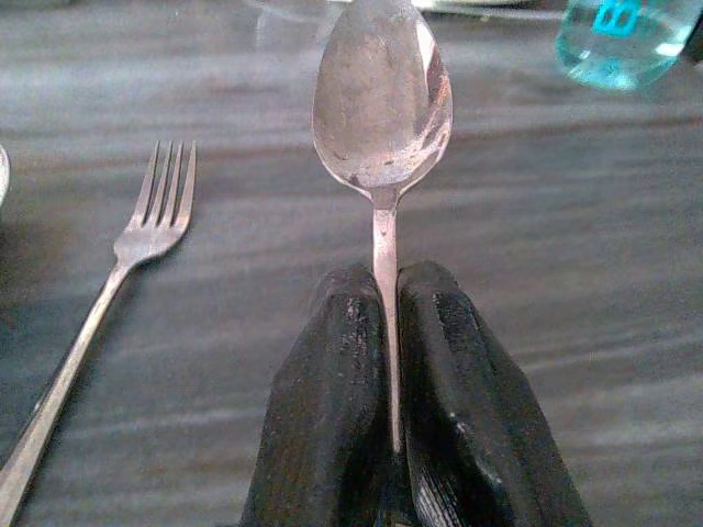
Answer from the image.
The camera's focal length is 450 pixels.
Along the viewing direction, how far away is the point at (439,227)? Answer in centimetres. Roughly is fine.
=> 16 centimetres
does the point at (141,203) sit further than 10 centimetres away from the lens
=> yep
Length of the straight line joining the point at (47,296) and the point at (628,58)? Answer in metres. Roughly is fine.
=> 0.29 metres
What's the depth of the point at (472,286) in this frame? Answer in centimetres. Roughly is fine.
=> 14 centimetres
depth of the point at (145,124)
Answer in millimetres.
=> 217 millimetres
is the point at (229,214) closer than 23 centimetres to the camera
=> yep
